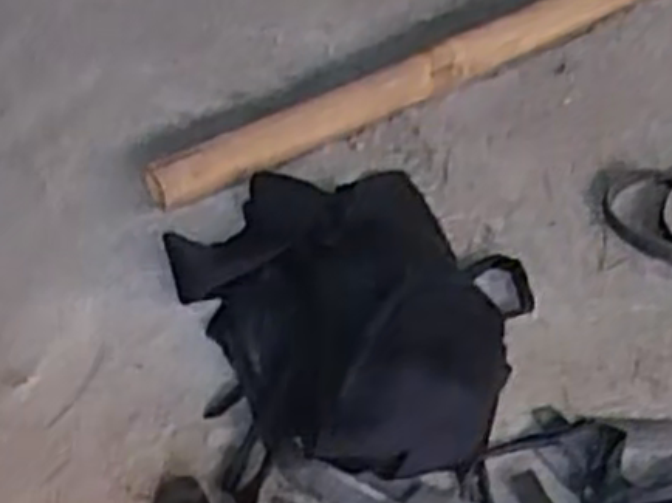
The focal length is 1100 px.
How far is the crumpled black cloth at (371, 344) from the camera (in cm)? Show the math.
Edge pixels: (178, 300), (534, 300)
True size ≈ 19.0 cm
Size in pixels = 534 − 178 = 356 px
Depth = focal length × true size ÷ size in pixels = 1100 × 19.0 ÷ 356 = 58.7 cm
